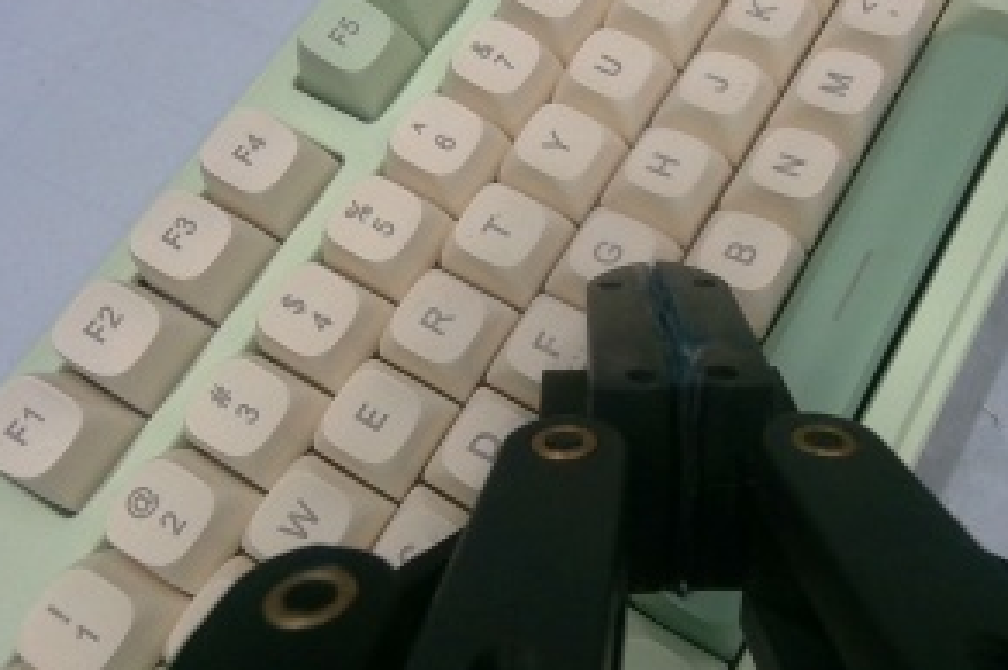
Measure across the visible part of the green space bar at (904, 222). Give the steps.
True size ≈ 1.7 cm
Opposite edges: (848, 194), (941, 241)
Size in pixels = √((941 - 848)² + (241 - 194)²) = 104 px
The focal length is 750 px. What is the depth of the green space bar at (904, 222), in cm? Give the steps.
Distance from the camera = focal length · true size / size in pixels = 750 · 1.7 / 104 = 12.3 cm
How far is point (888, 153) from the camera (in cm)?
12.7
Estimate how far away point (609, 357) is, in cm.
8.9
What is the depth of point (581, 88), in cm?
13.4
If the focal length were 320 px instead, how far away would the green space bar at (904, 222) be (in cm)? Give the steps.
Distance from the camera = focal length · true size / size in pixels = 320 · 1.7 / 104 = 5.2 cm
